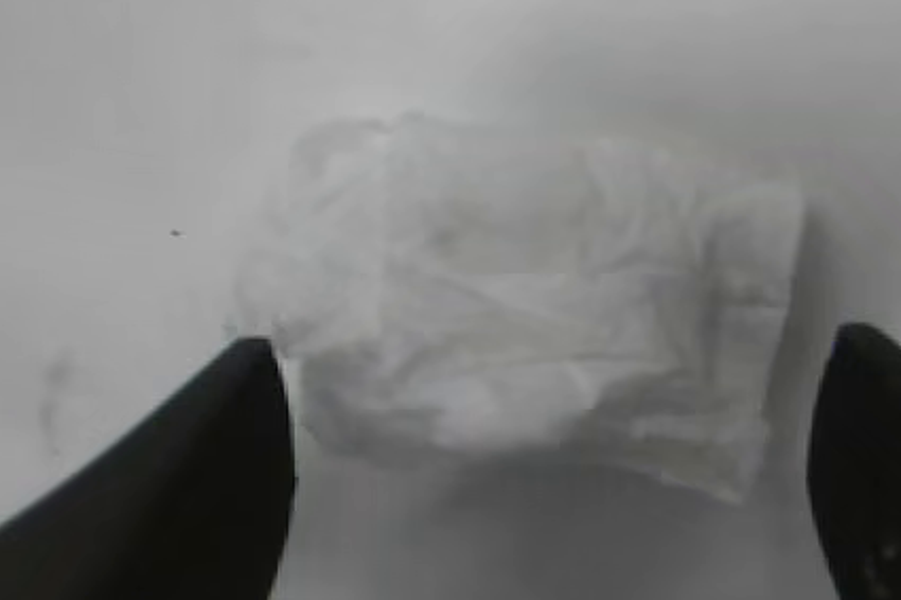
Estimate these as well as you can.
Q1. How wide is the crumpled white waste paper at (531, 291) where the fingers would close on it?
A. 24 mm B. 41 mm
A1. B

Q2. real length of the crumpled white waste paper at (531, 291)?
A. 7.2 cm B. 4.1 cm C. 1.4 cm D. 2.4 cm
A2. A

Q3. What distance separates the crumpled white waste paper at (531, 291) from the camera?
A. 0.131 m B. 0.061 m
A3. A

